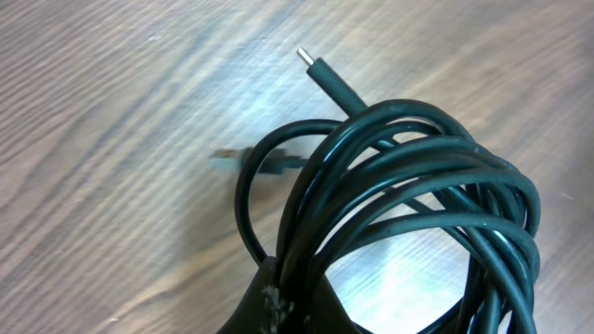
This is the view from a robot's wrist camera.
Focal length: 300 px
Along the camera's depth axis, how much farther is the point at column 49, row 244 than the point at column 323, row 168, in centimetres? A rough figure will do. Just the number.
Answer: 11
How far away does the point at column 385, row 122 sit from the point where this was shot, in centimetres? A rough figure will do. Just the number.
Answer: 9
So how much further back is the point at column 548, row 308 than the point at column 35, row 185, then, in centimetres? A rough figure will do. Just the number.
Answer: 4
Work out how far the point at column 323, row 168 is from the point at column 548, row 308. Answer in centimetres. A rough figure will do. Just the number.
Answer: 26
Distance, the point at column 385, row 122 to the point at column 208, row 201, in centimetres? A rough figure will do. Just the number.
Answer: 15
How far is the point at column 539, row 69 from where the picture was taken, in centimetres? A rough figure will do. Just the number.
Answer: 23
